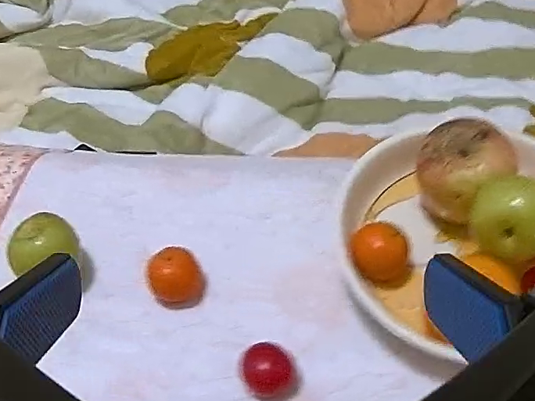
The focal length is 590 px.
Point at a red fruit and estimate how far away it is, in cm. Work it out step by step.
Location: (268, 369)
Edges: (244, 382), (291, 358)
Size in pixels = √((291 − 244)² + (382 − 358)²) = 53 px
Physical size ≈ 2.9 cm
Distance = focal length × physical size ÷ size in pixels = 590 × 2.9 ÷ 53 = 32.3 cm
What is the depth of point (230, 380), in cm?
31.9
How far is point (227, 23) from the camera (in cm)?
94.9
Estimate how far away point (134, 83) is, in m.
0.849
